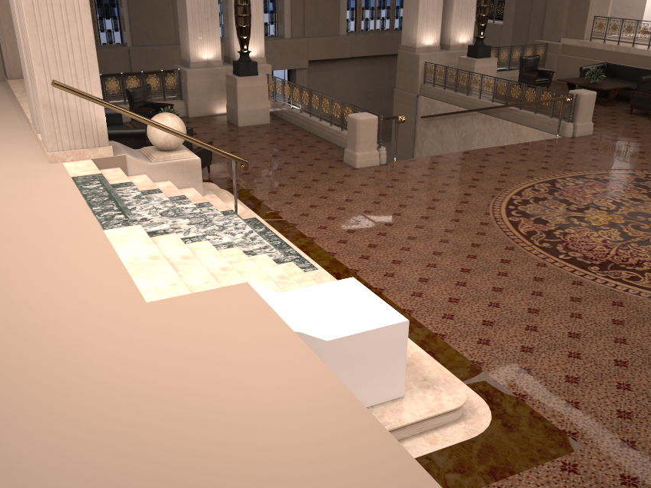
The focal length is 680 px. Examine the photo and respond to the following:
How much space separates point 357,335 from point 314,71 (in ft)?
66.8

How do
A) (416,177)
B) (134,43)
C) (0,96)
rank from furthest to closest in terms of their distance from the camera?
(134,43), (0,96), (416,177)

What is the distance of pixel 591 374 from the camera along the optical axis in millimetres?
5685

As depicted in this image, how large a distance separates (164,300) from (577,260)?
16.9 ft

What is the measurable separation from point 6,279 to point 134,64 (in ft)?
54.7

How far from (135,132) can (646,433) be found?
8728 millimetres

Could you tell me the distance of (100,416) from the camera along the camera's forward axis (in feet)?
11.6

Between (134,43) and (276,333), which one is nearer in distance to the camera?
(276,333)

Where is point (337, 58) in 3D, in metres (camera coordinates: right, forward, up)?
(0.41, 23.45, 6.23)

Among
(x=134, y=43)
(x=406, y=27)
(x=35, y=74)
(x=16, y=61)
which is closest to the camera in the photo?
(x=35, y=74)

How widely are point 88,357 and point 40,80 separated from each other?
4.74 m

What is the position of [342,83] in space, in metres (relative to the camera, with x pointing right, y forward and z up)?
(0.59, 24.60, 5.66)

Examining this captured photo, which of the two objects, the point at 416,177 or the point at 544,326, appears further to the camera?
the point at 416,177

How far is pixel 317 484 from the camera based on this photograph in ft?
10.0

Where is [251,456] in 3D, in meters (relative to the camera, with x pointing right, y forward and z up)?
(-0.36, 3.24, -1.04)

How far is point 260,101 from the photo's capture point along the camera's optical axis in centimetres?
1416

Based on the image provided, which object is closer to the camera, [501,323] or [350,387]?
[350,387]

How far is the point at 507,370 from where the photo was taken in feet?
18.8

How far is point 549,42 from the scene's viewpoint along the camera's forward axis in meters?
19.4

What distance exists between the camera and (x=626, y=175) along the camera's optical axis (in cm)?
1109

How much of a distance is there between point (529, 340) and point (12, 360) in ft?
14.3

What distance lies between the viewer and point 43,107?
779 centimetres

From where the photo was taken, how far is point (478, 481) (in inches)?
176
